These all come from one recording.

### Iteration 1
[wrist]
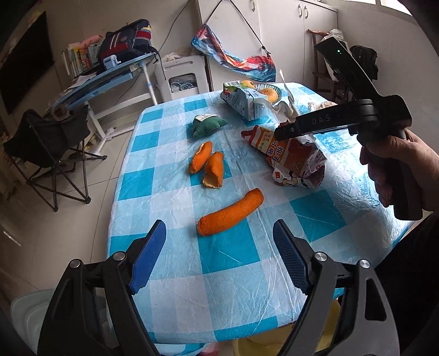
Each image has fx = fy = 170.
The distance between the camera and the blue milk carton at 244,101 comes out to 272 mm.
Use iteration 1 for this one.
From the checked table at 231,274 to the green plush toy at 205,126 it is 220 mm.

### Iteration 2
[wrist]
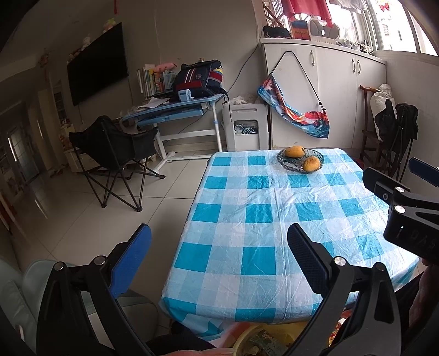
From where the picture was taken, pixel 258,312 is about 167 mm away.
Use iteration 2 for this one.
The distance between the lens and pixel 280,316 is 158 mm.

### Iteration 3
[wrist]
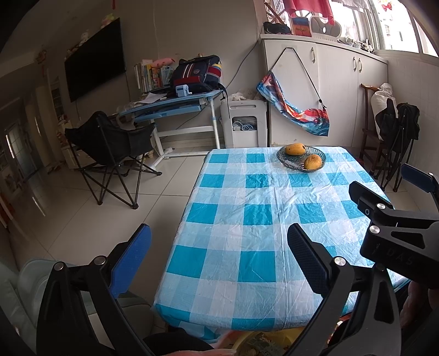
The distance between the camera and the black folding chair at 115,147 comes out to 847 mm.
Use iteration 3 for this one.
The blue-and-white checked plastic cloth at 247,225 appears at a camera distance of 296 mm.
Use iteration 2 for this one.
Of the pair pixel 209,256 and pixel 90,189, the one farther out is pixel 90,189.
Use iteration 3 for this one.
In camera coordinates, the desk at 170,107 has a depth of 1109 mm.
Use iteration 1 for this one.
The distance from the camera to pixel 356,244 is 125 mm.
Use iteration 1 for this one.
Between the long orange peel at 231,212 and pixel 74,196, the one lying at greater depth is pixel 74,196.
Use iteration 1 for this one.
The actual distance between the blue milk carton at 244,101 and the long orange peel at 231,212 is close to 203 mm.
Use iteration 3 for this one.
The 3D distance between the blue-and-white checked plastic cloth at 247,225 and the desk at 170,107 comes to 1083 mm.
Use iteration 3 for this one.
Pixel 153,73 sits 1216 mm from the camera.
